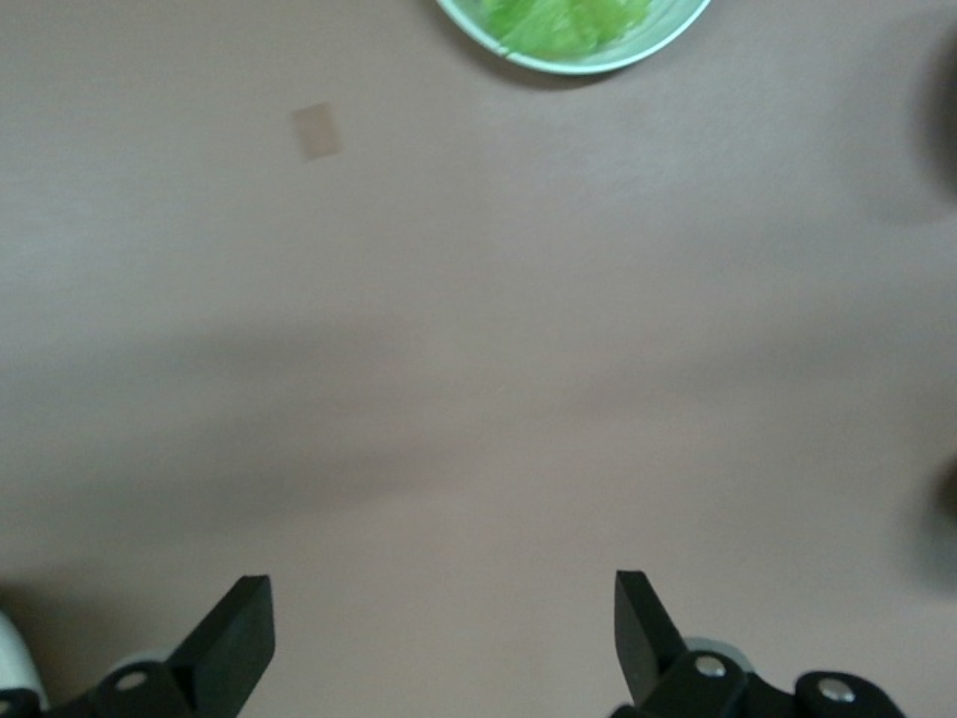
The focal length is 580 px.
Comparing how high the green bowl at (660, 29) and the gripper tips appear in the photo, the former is higher.
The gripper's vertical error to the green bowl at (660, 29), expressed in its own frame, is 24.3cm up.
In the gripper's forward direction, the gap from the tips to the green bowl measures 19.4cm.
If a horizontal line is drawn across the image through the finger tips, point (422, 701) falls below it.
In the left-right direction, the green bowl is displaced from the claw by 11.3cm right.
